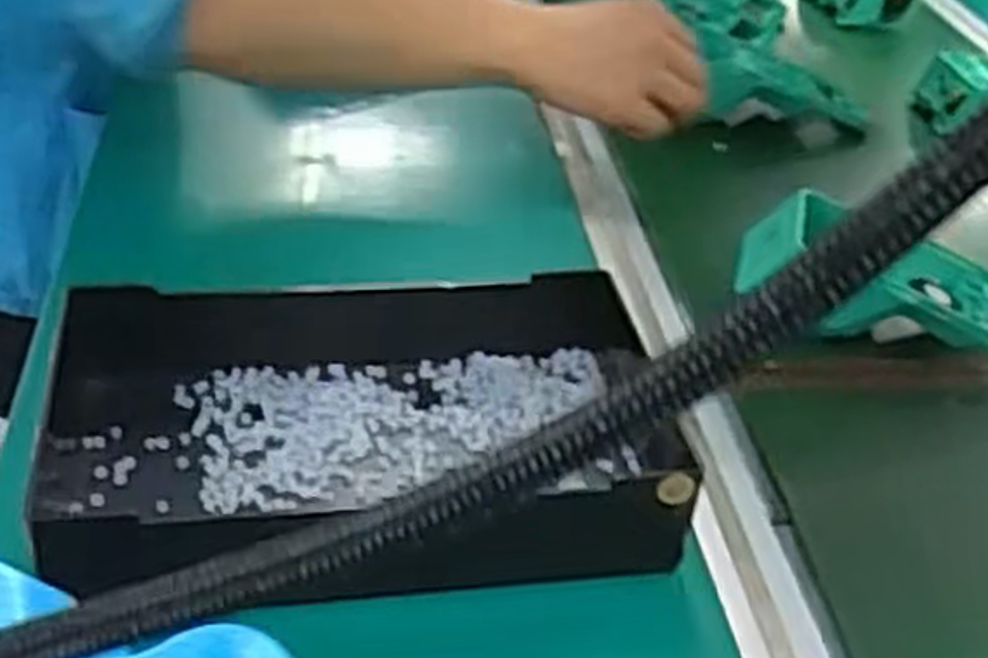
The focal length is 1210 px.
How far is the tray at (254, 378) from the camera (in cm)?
54.3
